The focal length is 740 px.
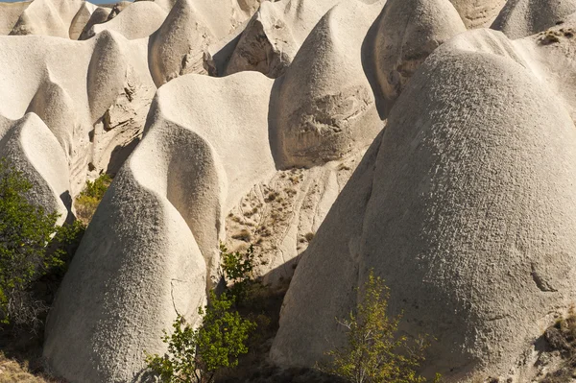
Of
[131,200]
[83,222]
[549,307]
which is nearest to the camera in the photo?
[549,307]

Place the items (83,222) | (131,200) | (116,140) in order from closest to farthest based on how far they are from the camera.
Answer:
(131,200), (83,222), (116,140)

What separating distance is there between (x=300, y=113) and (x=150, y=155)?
15.6 ft

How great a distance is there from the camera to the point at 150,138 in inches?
678

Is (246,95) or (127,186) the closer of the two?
(127,186)

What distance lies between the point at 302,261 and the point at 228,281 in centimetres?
219

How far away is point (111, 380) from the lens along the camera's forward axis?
14102 millimetres

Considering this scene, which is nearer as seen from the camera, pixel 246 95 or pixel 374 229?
pixel 374 229

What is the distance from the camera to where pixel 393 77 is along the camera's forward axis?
20.5 meters

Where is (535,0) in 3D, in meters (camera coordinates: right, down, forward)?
(6.97, -5.39, 20.84)

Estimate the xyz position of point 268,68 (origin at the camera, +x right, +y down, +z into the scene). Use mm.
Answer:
(-630, -3934, 23672)

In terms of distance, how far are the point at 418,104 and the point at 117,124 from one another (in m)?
10.8

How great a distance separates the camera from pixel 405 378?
40.0 feet

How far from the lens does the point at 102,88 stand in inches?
867

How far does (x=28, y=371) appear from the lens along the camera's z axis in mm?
14859

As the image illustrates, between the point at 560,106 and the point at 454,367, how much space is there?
228 inches

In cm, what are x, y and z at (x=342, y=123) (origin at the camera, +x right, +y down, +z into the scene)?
(145, -182, 1978)

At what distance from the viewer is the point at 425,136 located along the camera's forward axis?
1414cm

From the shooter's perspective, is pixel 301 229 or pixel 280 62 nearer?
pixel 301 229

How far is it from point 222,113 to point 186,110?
100cm

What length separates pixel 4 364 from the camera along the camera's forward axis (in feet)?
49.2

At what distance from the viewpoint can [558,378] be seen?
39.3ft

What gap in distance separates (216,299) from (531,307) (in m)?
6.16
